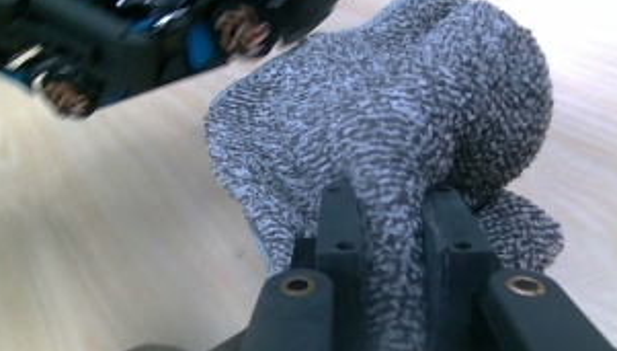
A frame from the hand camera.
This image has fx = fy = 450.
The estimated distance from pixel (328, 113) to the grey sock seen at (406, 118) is 0.9 inches.
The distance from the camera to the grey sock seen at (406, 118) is 3.6 inches.
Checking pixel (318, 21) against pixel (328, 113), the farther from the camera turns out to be pixel (318, 21).
